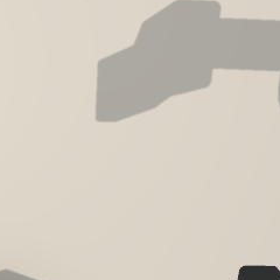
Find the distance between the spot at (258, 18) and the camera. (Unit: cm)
approximately 18.9 cm

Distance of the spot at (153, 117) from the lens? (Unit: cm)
approximately 19.7 cm

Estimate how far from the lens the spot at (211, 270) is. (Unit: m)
approximately 0.222 m

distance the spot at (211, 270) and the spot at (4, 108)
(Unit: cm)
approximately 11.2 cm

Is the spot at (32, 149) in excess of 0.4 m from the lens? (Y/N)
N

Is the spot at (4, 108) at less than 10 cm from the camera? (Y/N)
N

